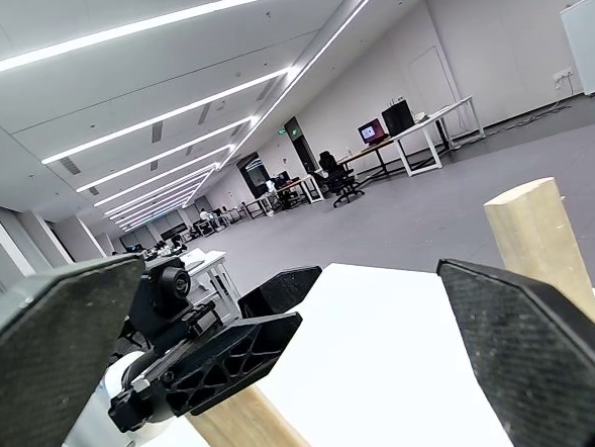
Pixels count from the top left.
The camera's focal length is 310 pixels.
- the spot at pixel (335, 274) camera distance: 83 cm
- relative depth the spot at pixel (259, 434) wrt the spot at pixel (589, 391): 14 cm
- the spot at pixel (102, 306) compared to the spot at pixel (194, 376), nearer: the spot at pixel (102, 306)
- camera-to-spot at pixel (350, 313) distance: 60 cm
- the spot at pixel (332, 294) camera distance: 72 cm
